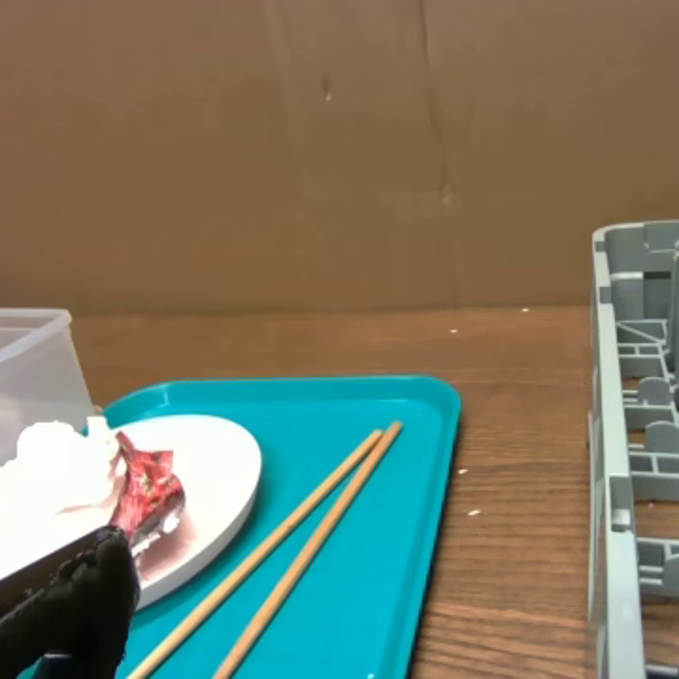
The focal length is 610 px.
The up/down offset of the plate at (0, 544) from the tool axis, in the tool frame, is 0.203m down.
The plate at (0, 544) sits 0.398m from the gripper's fingertips.
